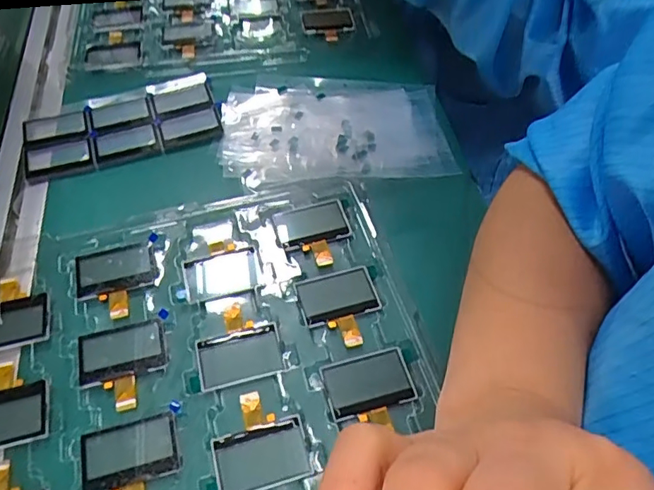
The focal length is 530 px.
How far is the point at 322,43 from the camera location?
1.494 ft

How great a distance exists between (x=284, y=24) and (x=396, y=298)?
28.7 centimetres

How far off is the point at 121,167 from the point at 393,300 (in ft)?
0.725

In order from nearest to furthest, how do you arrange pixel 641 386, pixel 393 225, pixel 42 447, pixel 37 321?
pixel 641 386, pixel 42 447, pixel 37 321, pixel 393 225

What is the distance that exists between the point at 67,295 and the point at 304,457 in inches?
6.67

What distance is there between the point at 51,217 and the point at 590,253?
32.3 cm

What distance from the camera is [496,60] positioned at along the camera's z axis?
16.44 inches

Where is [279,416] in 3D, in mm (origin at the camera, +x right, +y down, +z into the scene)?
(-25, 90, 276)

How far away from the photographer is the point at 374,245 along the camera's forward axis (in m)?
0.333

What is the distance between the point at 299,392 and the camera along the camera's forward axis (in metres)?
0.280

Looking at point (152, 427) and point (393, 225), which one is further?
point (393, 225)

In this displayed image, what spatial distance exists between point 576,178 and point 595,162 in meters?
0.014

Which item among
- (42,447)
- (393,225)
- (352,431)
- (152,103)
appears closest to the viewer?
(352,431)

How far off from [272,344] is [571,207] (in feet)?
0.570

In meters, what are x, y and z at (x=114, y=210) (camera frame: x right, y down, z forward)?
(-0.144, -0.024, 0.356)

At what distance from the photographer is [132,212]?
355 mm

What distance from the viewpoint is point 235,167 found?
0.373 meters

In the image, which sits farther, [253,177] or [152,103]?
[152,103]

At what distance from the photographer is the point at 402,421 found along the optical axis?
0.913ft

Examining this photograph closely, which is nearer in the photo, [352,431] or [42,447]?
[352,431]

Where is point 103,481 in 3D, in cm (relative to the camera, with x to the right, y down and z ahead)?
(-10.8, 11.5, 25.6)

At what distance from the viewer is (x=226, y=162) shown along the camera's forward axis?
0.378 m

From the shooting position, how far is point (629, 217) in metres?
0.235
